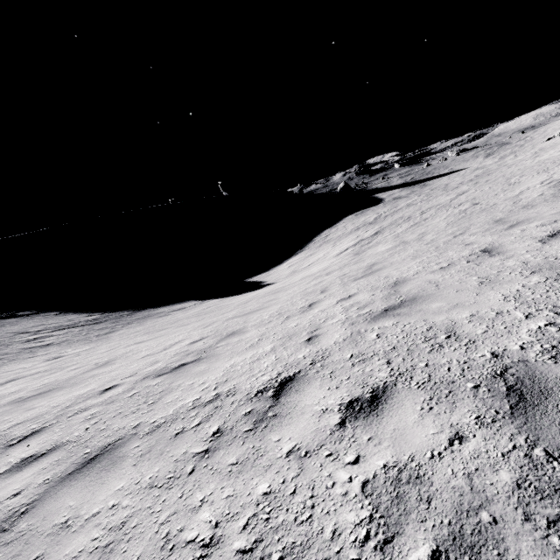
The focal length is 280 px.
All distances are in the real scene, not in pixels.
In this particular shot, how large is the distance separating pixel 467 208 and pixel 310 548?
17.5 m

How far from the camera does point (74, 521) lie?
2246mm

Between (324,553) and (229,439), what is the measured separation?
4.50 ft

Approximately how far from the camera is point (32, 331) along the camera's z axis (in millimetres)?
21891

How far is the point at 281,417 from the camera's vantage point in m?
2.72

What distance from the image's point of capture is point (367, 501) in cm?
166

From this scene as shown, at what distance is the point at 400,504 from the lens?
1588mm

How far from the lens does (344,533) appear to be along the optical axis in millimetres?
1533

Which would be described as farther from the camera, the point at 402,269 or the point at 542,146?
the point at 542,146

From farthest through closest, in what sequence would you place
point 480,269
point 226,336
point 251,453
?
point 226,336
point 480,269
point 251,453

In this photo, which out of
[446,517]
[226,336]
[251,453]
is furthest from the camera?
[226,336]

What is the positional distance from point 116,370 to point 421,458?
23.6ft

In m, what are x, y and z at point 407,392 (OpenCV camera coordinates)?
(1.13, 1.00, 2.50)

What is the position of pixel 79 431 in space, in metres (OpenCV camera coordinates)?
(-2.79, 2.11, 3.89)

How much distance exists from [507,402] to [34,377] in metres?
11.8

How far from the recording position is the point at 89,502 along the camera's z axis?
2410 mm

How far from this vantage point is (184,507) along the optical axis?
6.70 ft

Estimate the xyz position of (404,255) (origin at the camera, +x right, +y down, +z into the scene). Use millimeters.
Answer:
(4255, -821, 9555)

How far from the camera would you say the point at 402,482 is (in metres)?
1.71

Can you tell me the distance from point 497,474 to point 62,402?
6926mm

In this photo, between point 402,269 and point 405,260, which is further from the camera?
point 405,260

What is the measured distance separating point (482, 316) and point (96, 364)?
9.55 m

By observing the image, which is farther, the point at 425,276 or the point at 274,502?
the point at 425,276
